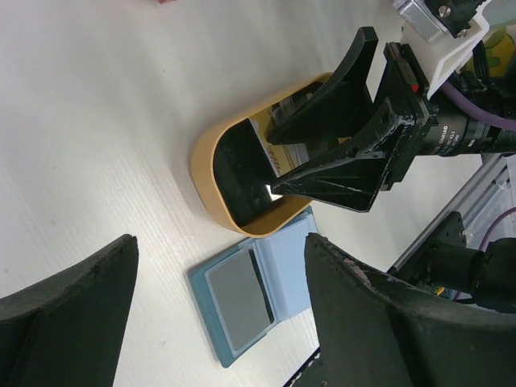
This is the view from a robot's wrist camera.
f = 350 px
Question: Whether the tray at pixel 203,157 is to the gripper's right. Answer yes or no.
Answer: no

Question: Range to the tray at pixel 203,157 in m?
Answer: 0.281 meters

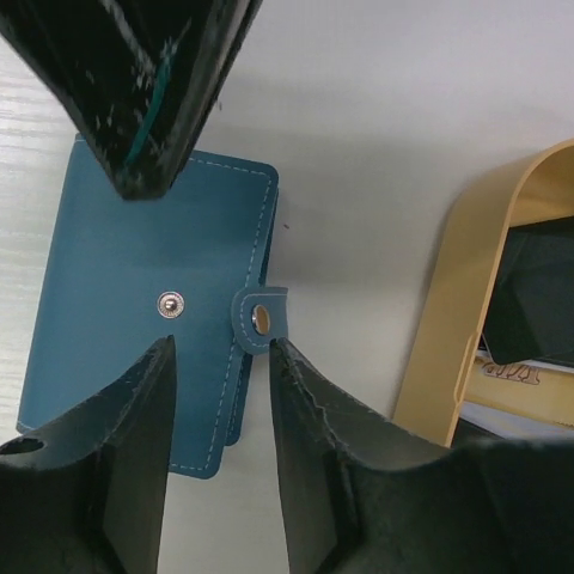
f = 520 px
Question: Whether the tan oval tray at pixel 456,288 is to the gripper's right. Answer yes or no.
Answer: yes

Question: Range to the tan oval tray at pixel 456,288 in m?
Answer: 0.192 meters

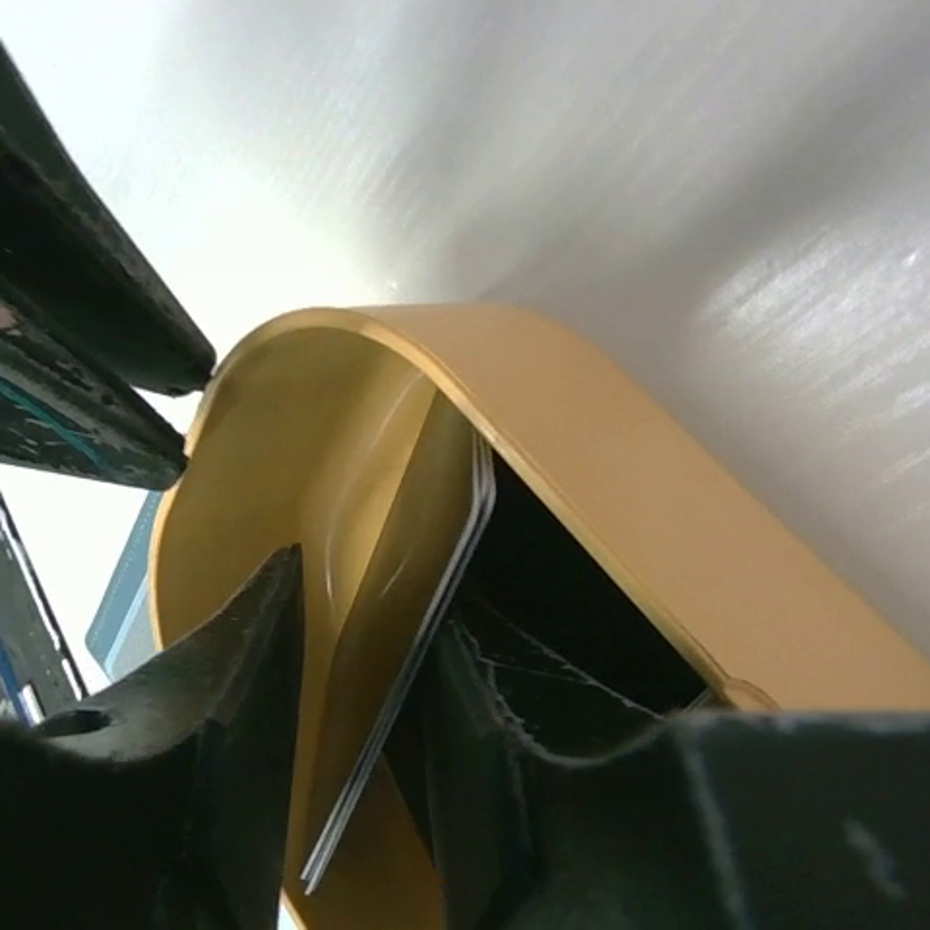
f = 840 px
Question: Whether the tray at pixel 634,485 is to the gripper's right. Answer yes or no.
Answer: yes

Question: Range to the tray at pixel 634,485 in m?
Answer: 0.105 meters

